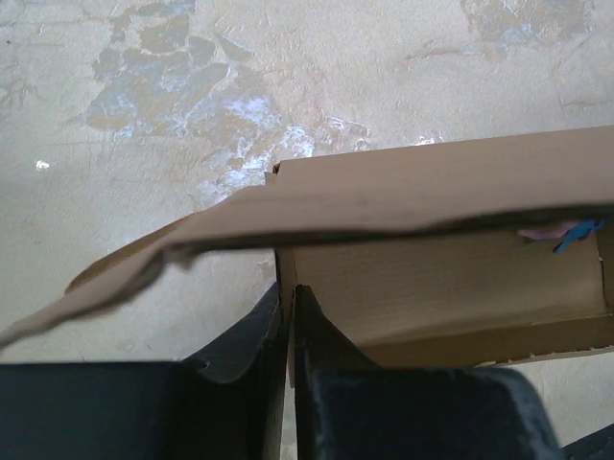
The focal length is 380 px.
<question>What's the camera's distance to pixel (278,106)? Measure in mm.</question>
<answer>~209 mm</answer>
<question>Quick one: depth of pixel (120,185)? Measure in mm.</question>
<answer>~201 mm</answer>
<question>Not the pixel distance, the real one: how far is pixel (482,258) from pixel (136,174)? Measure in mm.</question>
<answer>~192 mm</answer>
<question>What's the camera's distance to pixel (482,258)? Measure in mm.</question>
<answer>~200 mm</answer>
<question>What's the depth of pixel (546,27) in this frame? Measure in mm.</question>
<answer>~220 mm</answer>
